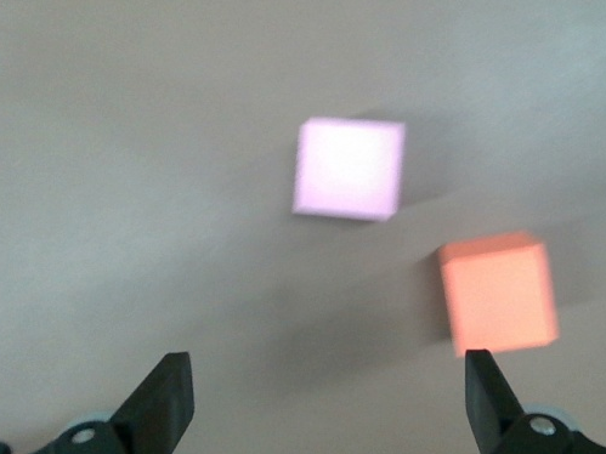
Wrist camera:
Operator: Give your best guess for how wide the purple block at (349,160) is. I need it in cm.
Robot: approximately 6.6 cm
